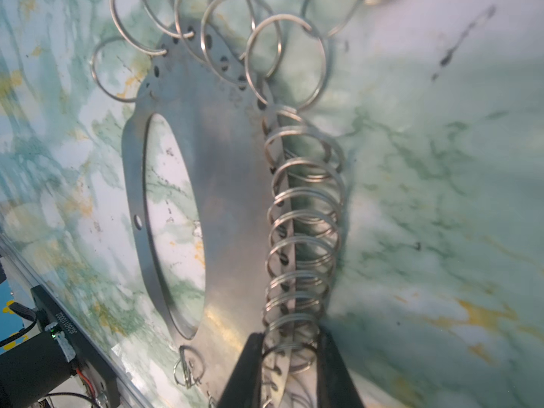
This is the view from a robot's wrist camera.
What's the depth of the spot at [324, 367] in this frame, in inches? 2.9 in, roughly.
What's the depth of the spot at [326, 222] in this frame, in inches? Estimated at 3.2 in.
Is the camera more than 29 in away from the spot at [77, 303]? Nope
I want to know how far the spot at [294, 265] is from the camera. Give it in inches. 3.6 in from the camera.
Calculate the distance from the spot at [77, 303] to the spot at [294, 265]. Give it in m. Best guess: 0.313 m.
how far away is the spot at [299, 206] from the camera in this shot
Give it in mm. The camera is 87 mm from the spot at [299, 206].
